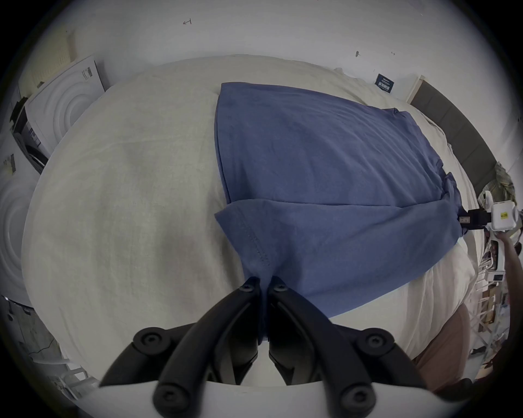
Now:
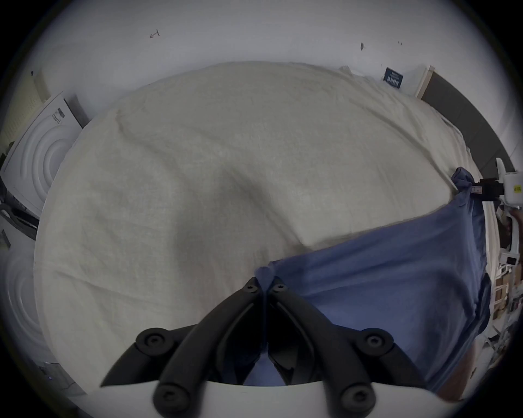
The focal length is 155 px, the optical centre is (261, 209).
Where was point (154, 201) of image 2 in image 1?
[197, 100]
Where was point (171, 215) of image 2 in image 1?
[208, 103]
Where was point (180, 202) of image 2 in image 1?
[215, 99]
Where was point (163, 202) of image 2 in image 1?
[203, 100]
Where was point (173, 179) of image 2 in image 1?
[211, 93]
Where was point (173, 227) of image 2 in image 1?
[209, 106]
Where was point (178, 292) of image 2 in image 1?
[205, 127]
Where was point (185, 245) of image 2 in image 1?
[216, 111]
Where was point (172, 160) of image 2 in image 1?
[209, 88]
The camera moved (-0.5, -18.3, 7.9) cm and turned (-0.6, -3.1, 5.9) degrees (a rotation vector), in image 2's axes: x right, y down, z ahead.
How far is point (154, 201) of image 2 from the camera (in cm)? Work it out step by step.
In image 1: (197, 100)
Lens distortion: too large to triangulate
Depth by eye: about 15.0 cm
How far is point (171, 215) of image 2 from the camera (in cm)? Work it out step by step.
In image 1: (208, 103)
Lens distortion: too large to triangulate
Depth by eye: about 14.3 cm
